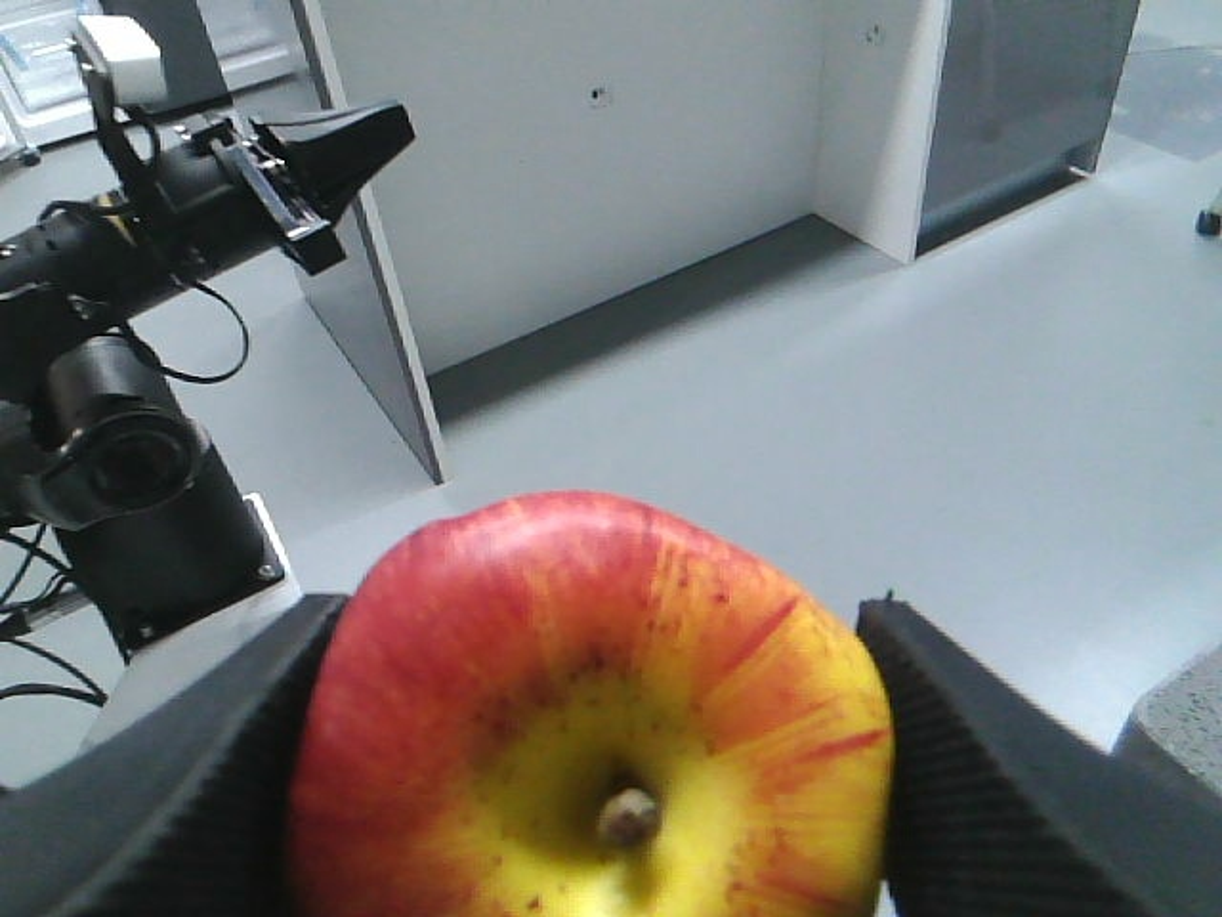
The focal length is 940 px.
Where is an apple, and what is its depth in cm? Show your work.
Location: (583, 711)
Opposite edges: (310, 703), (886, 703)
Size in pixels = 886 - 310 = 576 px
Actual size ≈ 5.9 cm
Depth = focal length * actual size / size in pixels = 940 * 5.9 / 576 = 9.6 cm
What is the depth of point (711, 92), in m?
2.02
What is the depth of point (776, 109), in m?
2.15
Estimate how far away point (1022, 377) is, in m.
1.84
